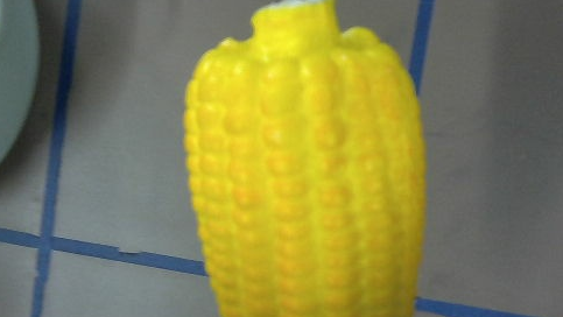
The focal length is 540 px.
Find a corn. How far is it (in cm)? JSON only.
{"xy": [305, 141], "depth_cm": 10.4}
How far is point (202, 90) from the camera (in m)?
0.11
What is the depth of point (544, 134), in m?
0.37
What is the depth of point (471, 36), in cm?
36.7
